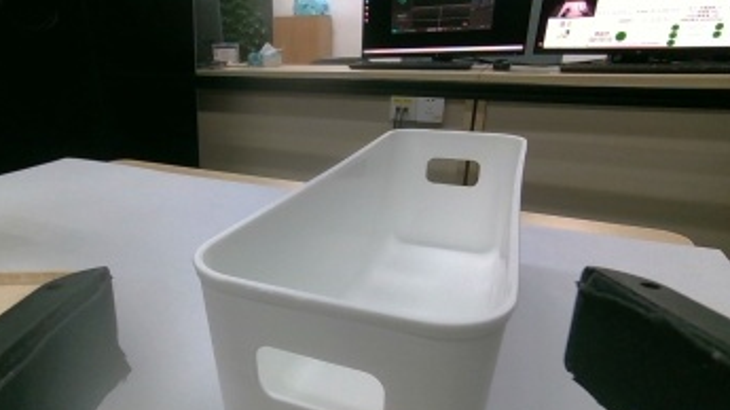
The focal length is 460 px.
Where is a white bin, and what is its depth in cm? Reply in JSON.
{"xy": [360, 277], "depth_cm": 32.6}
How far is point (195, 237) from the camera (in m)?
0.415
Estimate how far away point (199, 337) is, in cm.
27.5
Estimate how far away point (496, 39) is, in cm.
160.6
